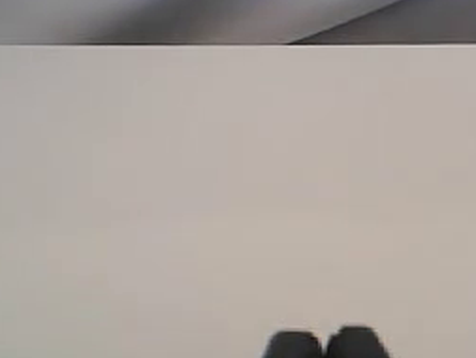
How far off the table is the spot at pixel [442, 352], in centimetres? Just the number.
0.0
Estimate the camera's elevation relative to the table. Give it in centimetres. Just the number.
27.5
